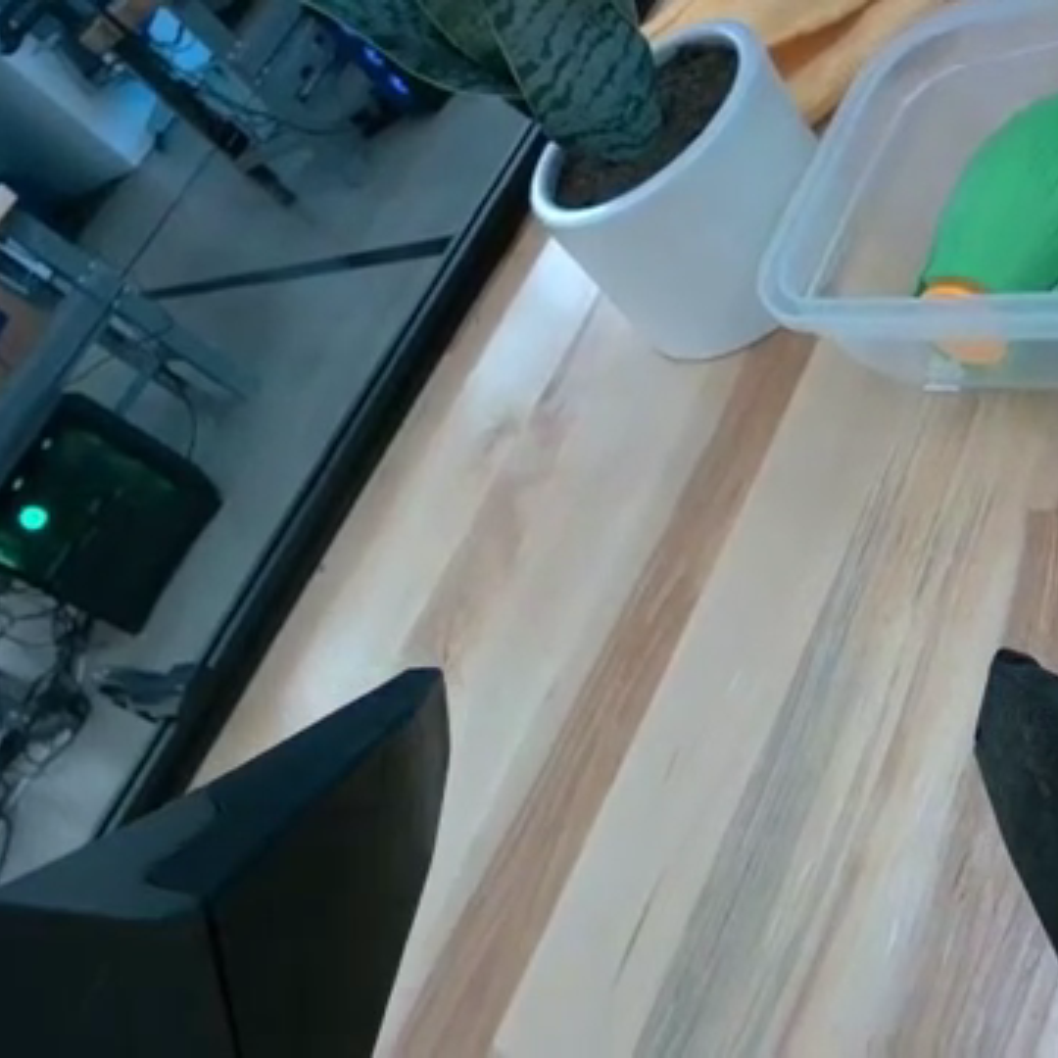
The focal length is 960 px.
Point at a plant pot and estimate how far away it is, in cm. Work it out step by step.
Pixel: (671, 239)
Opposite edges: (603, 288), (797, 112)
Size in the image = sqrt((797 - 603)^2 + (288 - 112)^2) = 262 px
Actual size: about 8.6 cm
Distance = focal length * actual size / size in the image = 960 * 8.6 / 262 = 31.5 cm
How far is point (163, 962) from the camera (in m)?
0.05
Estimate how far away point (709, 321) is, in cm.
33.9
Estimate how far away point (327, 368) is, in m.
2.77
